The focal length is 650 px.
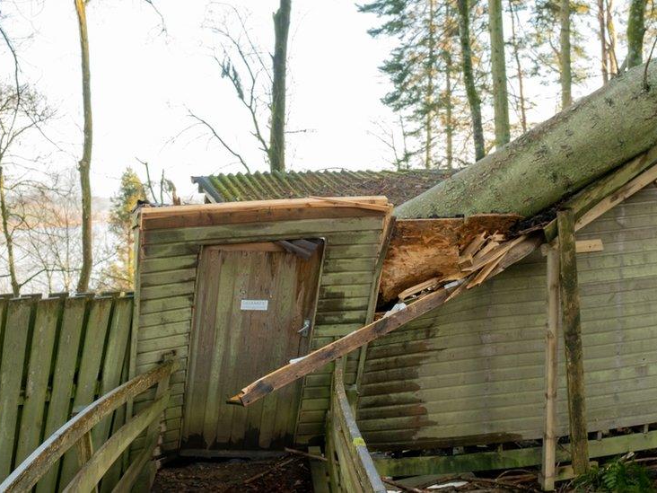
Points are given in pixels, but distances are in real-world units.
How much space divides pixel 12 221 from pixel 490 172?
20914 mm

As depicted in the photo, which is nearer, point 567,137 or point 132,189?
point 567,137

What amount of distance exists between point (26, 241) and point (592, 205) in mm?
24705

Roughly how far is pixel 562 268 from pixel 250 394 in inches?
123

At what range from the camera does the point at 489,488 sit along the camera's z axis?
656cm

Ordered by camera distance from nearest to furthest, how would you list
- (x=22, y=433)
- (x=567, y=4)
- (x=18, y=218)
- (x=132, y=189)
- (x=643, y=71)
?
(x=22, y=433) < (x=643, y=71) < (x=567, y=4) < (x=18, y=218) < (x=132, y=189)

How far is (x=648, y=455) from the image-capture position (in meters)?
7.16

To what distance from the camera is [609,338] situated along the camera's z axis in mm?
6865

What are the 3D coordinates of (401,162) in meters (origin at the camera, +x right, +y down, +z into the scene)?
(3.03, -3.49, 27.00)

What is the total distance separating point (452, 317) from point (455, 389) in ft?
2.48

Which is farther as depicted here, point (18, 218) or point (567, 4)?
point (18, 218)

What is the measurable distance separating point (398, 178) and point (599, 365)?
214 inches

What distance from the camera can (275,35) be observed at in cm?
2337

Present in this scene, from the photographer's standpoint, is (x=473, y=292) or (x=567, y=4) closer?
(x=473, y=292)

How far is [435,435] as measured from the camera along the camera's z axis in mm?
6786

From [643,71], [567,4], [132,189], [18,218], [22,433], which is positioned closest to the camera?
[22,433]

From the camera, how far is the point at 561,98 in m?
20.0

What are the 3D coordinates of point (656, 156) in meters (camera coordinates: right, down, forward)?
(3.23, -0.88, 6.38)

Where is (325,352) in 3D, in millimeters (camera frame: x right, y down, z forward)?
(-24, 860, 5314)

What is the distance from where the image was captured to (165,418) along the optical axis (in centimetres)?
606

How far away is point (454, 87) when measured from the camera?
81.1 feet

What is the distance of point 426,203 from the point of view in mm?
6780

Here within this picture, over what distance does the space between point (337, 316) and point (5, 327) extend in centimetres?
266
